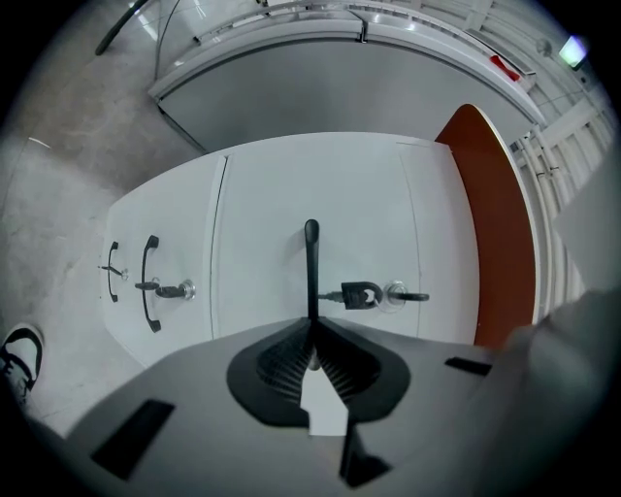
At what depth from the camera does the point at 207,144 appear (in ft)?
1.597

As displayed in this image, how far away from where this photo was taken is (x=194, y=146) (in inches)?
18.44

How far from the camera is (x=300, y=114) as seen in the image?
40.7 centimetres

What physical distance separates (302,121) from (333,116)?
4.56 inches

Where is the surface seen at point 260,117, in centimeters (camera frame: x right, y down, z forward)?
(-18.3, -48.4, 41.0)

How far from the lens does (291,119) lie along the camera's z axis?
0.432 metres

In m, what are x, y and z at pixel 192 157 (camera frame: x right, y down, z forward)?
(-0.522, -0.412, 0.478)

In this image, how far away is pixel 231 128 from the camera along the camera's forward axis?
43.6 cm

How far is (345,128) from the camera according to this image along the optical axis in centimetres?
47.2

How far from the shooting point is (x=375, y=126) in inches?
17.50

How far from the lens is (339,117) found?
0.422m
